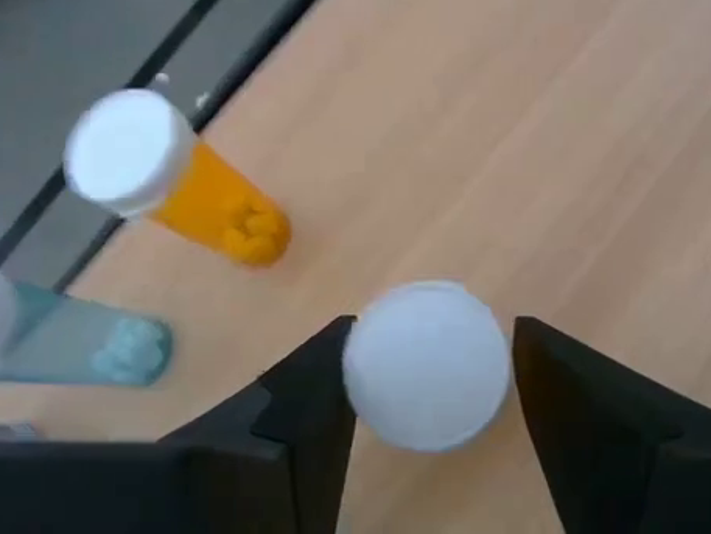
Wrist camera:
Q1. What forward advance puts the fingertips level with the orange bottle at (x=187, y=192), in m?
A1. roughly 0.014 m

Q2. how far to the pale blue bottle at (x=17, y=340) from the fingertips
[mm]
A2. roughly 91 mm

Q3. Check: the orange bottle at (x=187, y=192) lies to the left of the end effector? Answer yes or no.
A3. yes

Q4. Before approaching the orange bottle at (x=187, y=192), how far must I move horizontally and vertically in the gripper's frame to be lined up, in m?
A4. 0.056 m left and 0.031 m up

